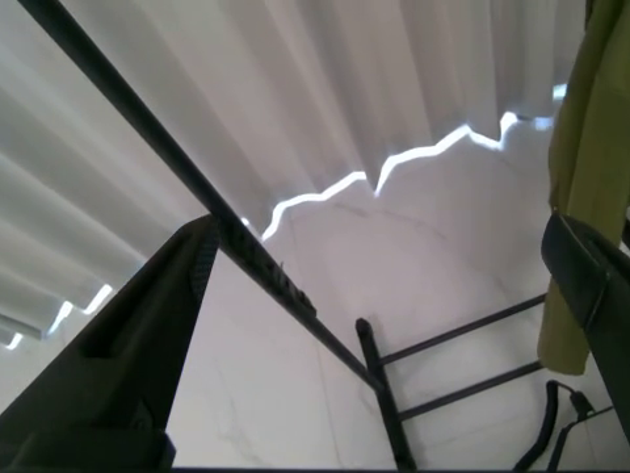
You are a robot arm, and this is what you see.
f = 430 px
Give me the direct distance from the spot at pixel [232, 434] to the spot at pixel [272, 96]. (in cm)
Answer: ~90 cm
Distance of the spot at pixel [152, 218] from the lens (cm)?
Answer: 145 cm or so.
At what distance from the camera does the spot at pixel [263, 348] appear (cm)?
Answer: Maybe 124 cm.
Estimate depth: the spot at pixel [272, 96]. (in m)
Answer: Looks like 1.17 m.
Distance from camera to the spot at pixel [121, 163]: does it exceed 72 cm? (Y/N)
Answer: Y
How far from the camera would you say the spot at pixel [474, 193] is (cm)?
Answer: 126 cm, roughly.
